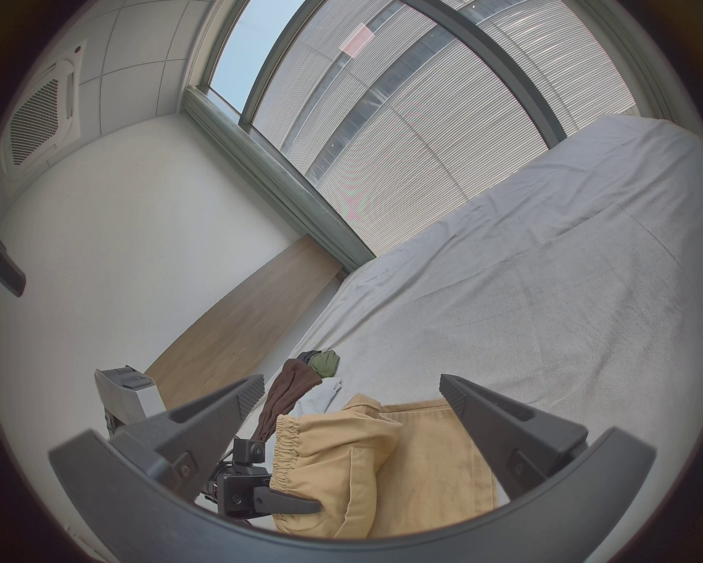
Q: How far into the scene is the surface at (324, 445), counting from the camera?
A: 14.9 cm
Q: Tell me the depth offset from the surface at (457, 306) to the surface at (452, 257).
A: 16.8 cm
Q: Which of the surface at (262, 234) and the surface at (497, 216) is the camera farther from?
A: The surface at (262, 234)
